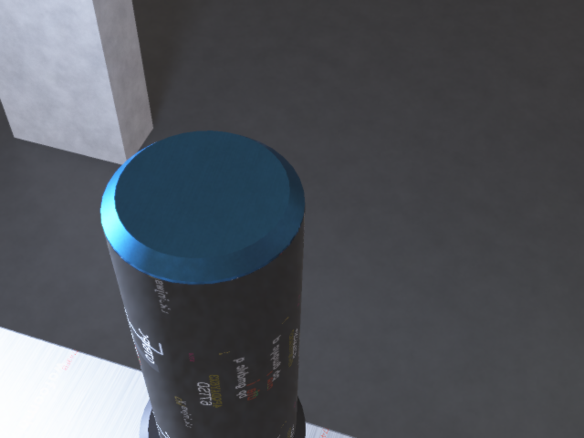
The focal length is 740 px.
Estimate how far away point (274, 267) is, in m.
0.186
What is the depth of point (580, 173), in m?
1.815
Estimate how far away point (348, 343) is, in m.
1.490
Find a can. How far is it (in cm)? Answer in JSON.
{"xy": [212, 281], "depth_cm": 17.8}
